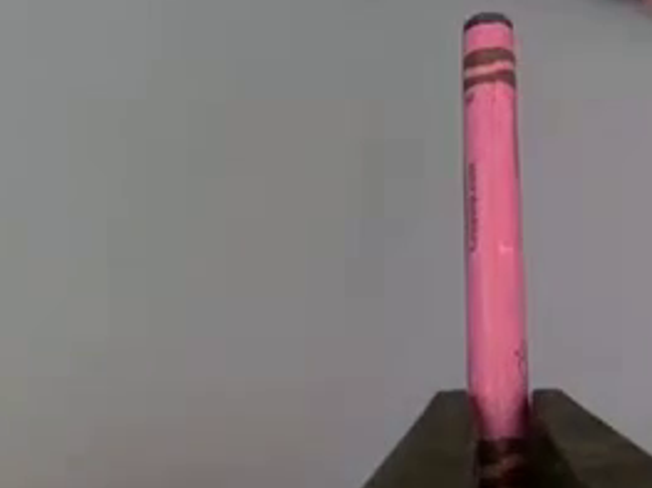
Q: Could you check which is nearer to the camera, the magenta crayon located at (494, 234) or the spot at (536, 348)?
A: magenta crayon located at (494, 234)
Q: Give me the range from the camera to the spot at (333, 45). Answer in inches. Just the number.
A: 7.6
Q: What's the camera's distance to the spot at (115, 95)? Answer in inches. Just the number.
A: 7.9
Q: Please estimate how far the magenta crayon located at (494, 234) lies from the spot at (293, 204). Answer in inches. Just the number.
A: 3.8
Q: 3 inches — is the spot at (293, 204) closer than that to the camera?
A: no
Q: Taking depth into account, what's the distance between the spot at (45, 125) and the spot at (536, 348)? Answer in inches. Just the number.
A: 5.1
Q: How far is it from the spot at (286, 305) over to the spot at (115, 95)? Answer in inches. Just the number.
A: 2.5
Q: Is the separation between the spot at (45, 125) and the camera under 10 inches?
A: yes
